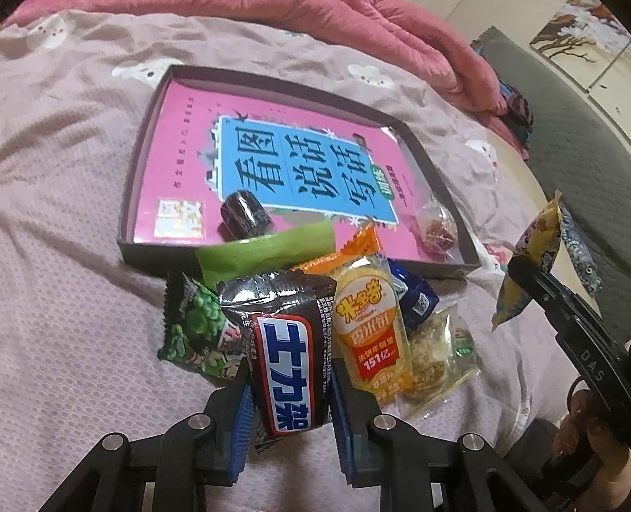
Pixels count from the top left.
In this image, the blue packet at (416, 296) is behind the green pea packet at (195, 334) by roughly 0.043m.
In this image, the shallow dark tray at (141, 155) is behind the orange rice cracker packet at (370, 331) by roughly 0.028m.
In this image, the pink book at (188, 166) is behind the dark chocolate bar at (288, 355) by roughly 0.110m.
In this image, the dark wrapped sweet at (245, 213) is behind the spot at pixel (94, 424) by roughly 0.076m.
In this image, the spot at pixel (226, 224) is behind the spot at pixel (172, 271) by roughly 0.029m.
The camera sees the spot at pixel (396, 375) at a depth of 0.155m.
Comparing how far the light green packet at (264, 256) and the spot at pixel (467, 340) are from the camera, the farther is the spot at pixel (467, 340).
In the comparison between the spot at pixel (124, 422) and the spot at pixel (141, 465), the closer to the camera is the spot at pixel (141, 465).
